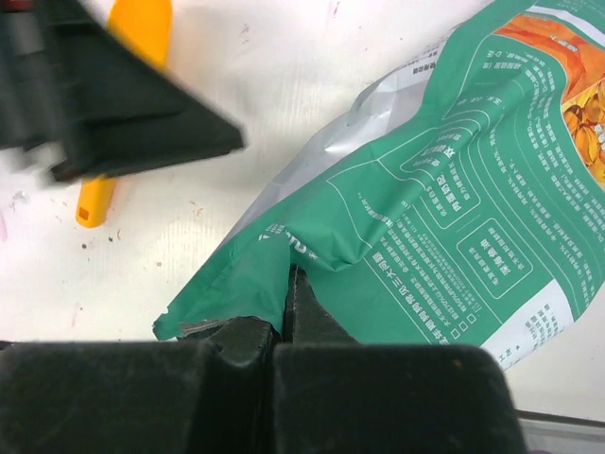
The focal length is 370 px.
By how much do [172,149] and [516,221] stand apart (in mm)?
176

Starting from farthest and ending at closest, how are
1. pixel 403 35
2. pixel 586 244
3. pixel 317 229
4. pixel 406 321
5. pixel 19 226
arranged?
pixel 19 226, pixel 403 35, pixel 586 244, pixel 406 321, pixel 317 229

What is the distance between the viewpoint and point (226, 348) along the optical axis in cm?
7.6

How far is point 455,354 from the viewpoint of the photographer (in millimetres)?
34

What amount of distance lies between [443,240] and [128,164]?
15.1 centimetres

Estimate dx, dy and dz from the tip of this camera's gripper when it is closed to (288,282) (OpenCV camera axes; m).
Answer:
(0.000, -0.001, -0.018)

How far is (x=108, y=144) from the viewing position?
0.157m

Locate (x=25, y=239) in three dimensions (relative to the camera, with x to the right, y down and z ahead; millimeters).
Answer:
(-295, 11, 386)

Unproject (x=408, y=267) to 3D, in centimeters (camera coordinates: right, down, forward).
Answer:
(4.9, 1.8, 17.6)

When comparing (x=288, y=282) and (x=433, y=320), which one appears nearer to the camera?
(x=288, y=282)

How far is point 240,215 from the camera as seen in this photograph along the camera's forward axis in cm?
37.6

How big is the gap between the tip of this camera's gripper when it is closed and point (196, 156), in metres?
0.076

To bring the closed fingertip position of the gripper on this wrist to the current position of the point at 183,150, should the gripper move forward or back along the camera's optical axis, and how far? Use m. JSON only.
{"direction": "forward", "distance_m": 0.022}

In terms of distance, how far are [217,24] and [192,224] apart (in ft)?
0.628

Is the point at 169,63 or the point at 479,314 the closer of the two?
the point at 479,314

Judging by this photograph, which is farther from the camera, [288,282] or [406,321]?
[406,321]

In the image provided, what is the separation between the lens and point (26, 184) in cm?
37.3

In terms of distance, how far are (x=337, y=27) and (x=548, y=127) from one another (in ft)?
0.696

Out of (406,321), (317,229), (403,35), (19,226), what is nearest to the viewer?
(317,229)

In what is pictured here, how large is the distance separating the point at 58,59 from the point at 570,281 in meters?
0.261

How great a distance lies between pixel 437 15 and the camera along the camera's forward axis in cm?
33.2

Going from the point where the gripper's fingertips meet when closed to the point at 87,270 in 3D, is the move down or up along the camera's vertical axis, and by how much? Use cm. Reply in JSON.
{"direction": "down", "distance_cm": 2.5}

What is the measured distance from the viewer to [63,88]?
141 millimetres

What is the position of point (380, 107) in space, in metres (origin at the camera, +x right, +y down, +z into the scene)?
(0.043, -0.070, 0.213)

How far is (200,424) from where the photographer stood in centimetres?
3.8

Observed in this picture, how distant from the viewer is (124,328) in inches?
15.99

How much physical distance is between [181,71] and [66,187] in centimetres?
16.6
